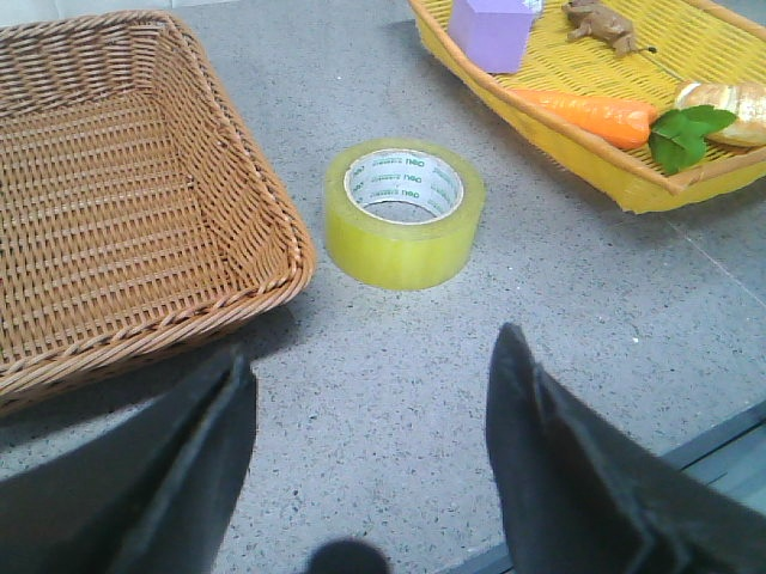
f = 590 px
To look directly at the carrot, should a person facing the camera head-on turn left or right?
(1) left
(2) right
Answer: (1)
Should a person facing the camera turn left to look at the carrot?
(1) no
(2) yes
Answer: (2)
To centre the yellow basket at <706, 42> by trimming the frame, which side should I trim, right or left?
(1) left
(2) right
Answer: (1)
